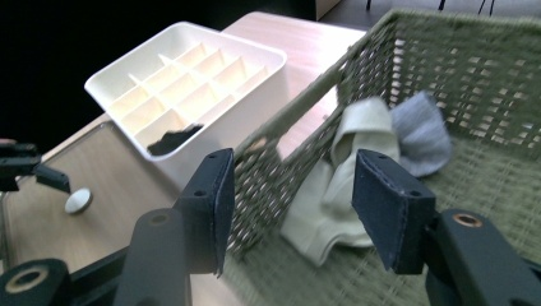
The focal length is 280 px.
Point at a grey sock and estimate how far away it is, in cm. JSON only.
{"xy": [417, 117], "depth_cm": 24.0}
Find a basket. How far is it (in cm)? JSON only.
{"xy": [462, 56], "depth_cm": 23.5}
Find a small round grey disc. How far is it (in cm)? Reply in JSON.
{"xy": [79, 199], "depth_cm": 36.8}
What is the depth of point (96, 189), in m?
0.382
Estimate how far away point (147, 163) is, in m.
0.385
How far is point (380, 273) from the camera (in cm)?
21.8
